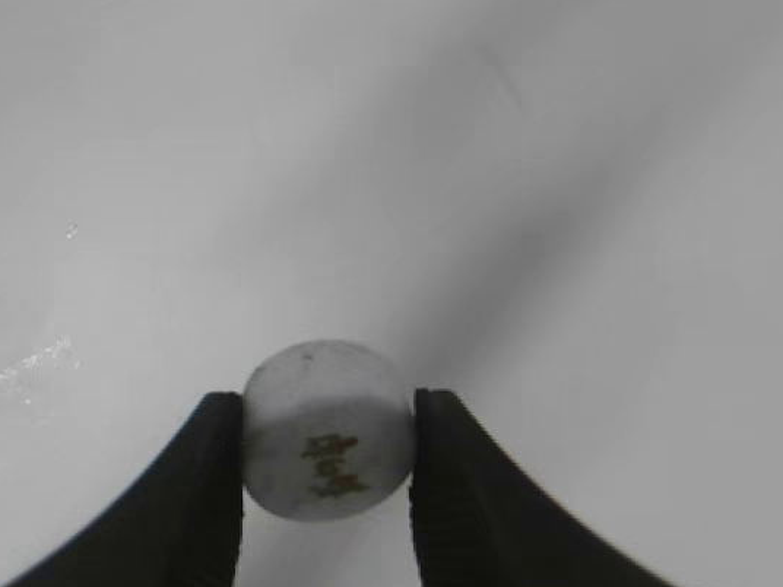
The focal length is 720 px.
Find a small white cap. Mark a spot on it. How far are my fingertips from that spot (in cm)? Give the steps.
Where the fingertips would meet: pixel (330, 445), depth ≈ 12.1 cm
Small white cap: pixel (330, 430), depth ≈ 10.3 cm
Forward = object depth - fingertip depth = 10.3 - 12.1 = -1.8 cm
Right of the fingertips ≈ 0.0 cm
Down from the fingertips ≈ -0.6 cm
Distance = √(forward² + right² + down²) = √((-1.8)² + 0.0² + (-0.6)²) = 1.9 cm
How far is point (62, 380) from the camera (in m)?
0.31
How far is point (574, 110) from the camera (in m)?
0.31
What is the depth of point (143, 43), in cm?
29.2
